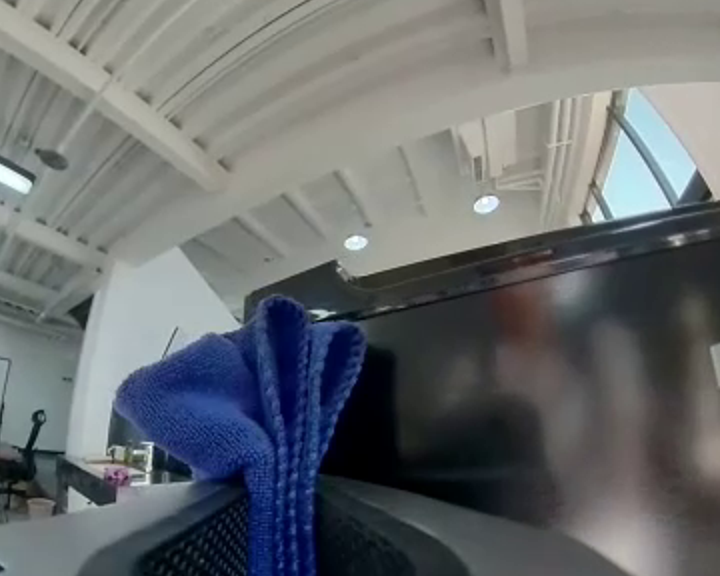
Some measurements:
What's the camera depth reading for point (x=95, y=385)? Give it in cm. Number only. 190
Can you estimate how far point (x=195, y=85) is from point (x=95, y=385)? Give it in cm. Number only. 252
Which would the camera see as farther away: point (x=453, y=119) or point (x=105, y=287)? point (x=105, y=287)
I'd like to know which is nearer the camera: point (x=75, y=435) or point (x=195, y=85). point (x=195, y=85)
How far off is point (x=217, y=119) from whoever took this picture? Give it in cm. Number only. 165
what is distance between point (x=75, y=435) and point (x=129, y=117)
Give it in cm. Number only. 271
How far away from the viewer does point (x=129, y=117) sit? Give it in cm. Number only. 126
Q: distance between point (x=217, y=119) and point (x=105, y=287)? Give it in cm. Number only. 204
